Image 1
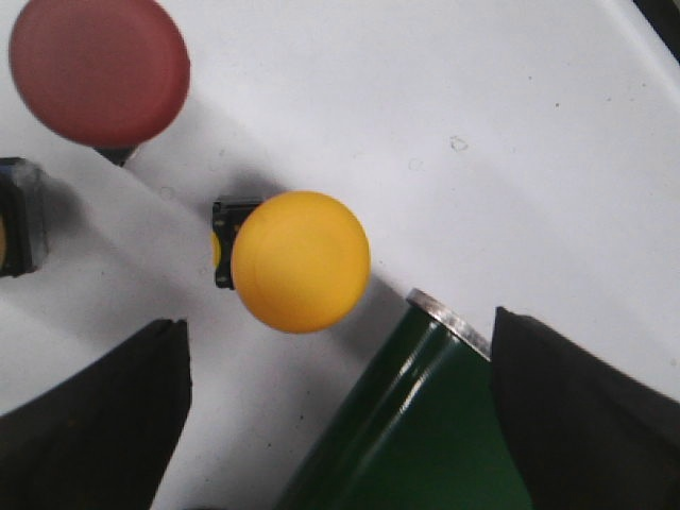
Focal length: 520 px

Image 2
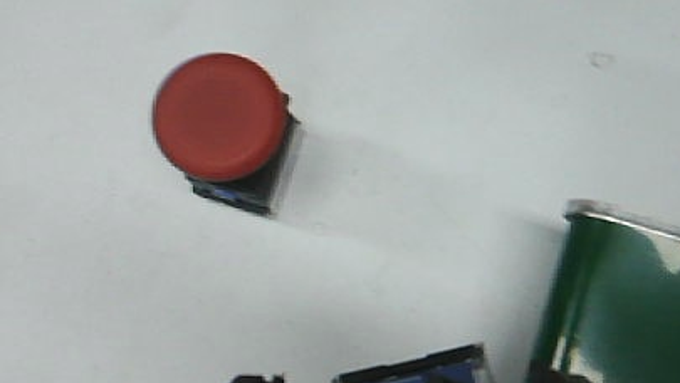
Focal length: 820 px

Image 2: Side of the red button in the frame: left.
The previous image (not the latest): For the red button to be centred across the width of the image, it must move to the right.
